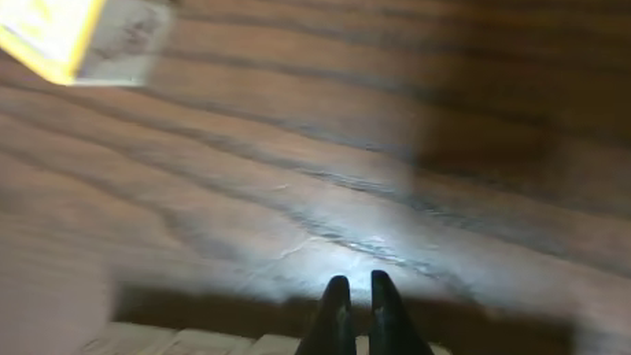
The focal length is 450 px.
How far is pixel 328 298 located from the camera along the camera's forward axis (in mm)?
84

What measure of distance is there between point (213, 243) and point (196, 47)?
0.06 meters

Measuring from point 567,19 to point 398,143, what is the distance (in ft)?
0.17

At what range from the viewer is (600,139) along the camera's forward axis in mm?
107

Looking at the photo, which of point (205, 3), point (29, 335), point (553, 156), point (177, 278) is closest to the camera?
point (553, 156)

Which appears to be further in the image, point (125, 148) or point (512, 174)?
point (125, 148)

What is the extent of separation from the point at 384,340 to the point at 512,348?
75mm

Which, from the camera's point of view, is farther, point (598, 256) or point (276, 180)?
point (276, 180)

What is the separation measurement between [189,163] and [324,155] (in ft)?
0.15

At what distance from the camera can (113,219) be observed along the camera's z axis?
161 mm

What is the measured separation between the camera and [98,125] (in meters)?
0.16

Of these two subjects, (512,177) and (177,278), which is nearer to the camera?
(512,177)

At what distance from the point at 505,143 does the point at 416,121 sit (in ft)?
0.08

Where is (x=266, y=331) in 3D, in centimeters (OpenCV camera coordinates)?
(-1.5, 4.9, 14.8)

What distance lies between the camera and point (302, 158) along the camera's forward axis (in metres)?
0.13

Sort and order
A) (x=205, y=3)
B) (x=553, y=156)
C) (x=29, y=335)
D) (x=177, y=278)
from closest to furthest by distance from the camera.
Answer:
(x=553, y=156), (x=205, y=3), (x=177, y=278), (x=29, y=335)

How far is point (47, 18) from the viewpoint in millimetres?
117

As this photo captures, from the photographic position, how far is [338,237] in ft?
0.44

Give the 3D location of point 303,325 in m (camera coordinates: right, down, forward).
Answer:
(-0.003, 0.046, 0.143)

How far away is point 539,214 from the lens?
115 millimetres

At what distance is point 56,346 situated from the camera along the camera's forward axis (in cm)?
18.0

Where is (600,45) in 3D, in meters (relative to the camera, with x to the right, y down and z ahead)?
(0.070, -0.033, 0.103)

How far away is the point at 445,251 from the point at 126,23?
0.11 m
